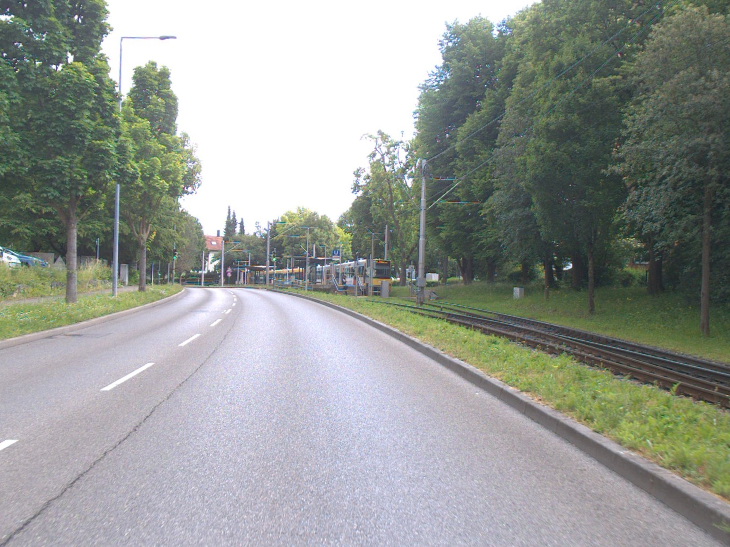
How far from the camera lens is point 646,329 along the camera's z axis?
86.8 ft

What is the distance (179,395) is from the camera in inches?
367

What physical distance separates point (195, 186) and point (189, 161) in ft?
4.14

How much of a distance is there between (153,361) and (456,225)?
4674cm

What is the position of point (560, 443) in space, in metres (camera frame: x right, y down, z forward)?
(1.70, 1.42, 6.75)

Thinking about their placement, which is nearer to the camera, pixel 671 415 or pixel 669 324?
pixel 671 415

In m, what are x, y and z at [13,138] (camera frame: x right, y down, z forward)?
(-9.95, -3.65, 21.30)

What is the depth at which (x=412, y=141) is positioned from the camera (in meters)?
77.3

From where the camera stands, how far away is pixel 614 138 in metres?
31.0

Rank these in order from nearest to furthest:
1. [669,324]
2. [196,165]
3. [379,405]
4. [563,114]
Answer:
[379,405] < [669,324] < [563,114] < [196,165]

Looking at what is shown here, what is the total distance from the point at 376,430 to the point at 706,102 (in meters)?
18.5

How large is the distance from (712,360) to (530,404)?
366 inches

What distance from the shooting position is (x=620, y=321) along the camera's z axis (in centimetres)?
3001

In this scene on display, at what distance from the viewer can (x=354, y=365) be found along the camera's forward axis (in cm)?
1242

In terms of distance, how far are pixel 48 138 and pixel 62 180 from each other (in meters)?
1.37

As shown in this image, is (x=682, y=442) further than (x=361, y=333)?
No

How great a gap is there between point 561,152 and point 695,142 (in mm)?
10157

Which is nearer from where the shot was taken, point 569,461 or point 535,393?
point 569,461

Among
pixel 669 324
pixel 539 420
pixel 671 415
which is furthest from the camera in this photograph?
pixel 669 324

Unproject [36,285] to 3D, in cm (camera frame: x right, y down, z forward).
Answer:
(-1349, 48, 3103)

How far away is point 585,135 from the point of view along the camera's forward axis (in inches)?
1256

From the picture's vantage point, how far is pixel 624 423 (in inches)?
271

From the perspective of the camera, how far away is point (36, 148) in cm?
2181
